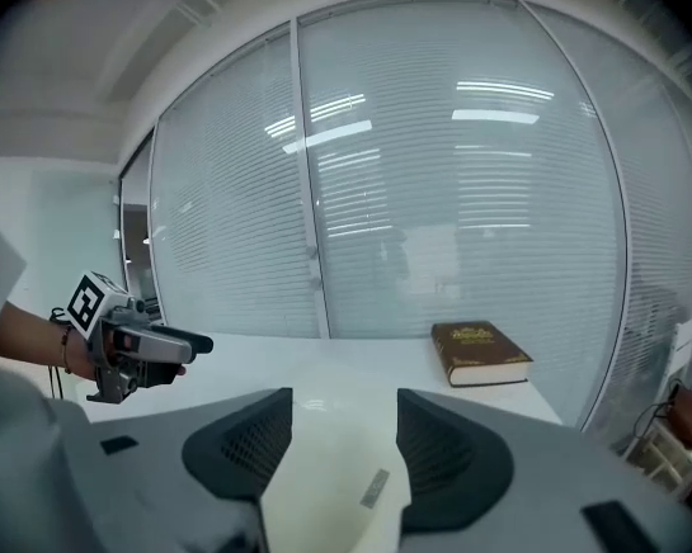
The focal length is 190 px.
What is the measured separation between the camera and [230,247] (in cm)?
68.8

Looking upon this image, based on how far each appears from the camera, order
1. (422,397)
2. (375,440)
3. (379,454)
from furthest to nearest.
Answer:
(375,440) → (379,454) → (422,397)

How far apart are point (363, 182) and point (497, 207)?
37.7 centimetres

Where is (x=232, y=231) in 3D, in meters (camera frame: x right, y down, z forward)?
(-0.439, -0.182, 0.676)

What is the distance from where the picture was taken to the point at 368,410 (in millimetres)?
273

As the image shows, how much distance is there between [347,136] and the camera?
0.526 metres

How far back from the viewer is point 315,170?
564mm

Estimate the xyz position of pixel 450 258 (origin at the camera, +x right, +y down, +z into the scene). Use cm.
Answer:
(28.1, -5.2, 48.6)

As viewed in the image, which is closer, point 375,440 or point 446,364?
point 375,440

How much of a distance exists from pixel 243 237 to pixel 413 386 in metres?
0.716

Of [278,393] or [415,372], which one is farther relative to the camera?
[415,372]

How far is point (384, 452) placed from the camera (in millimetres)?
190

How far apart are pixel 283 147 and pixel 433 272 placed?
2.075 feet

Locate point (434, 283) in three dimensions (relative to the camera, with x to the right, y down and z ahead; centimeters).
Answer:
(24.5, 1.7, 50.4)

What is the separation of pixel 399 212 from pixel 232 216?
60.9 centimetres

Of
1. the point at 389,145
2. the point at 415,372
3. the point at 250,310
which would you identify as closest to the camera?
the point at 415,372

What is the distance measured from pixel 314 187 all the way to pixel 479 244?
505mm

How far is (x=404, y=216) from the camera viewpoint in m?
0.510

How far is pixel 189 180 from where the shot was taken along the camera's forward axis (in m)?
0.727

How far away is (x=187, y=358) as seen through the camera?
15.6 cm

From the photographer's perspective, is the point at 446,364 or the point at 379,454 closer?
the point at 379,454

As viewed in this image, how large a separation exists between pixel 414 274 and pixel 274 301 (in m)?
0.476

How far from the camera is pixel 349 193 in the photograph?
544 millimetres
